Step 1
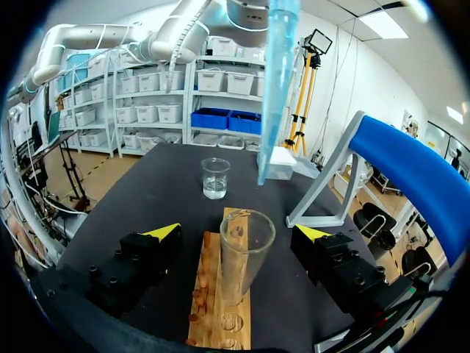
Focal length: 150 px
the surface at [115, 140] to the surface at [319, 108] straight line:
3.35 metres.
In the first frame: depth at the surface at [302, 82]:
1.39 metres.
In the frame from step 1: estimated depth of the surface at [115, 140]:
1.93 metres.
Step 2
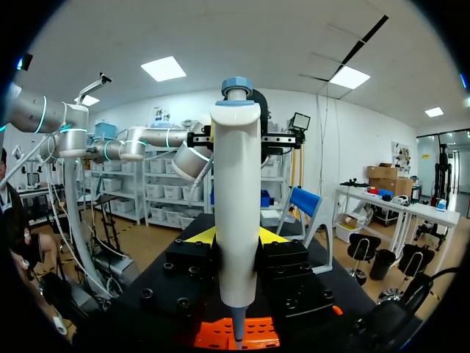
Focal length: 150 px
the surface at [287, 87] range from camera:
2.57 metres.
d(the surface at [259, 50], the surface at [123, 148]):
1.97 metres.
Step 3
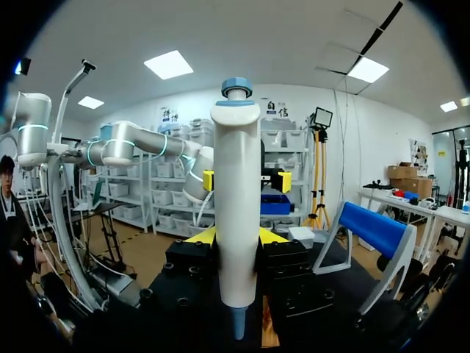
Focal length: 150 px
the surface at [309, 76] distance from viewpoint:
2.01 metres.
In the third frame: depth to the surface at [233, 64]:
1.90 metres.
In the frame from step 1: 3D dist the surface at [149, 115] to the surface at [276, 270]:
2.05 metres.
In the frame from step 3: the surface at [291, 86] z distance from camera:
2.37 metres.
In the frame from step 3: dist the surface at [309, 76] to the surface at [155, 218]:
3.53 metres.
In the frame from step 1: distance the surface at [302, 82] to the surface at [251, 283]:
1.79 metres.
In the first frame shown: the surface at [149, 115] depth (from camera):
1.64 metres.
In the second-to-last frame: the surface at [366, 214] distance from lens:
2.14 metres.
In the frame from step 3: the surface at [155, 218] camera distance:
2.30 metres.
